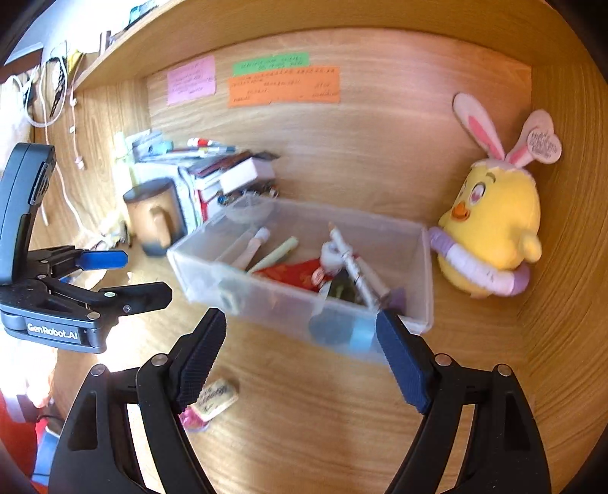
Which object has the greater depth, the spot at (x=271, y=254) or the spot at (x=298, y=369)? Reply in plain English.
Looks like the spot at (x=271, y=254).
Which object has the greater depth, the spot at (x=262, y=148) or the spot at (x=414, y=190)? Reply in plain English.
Looks like the spot at (x=262, y=148).
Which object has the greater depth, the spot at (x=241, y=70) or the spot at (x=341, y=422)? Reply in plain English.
Looks like the spot at (x=241, y=70).
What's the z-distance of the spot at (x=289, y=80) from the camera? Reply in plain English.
Maybe 31.3 cm.
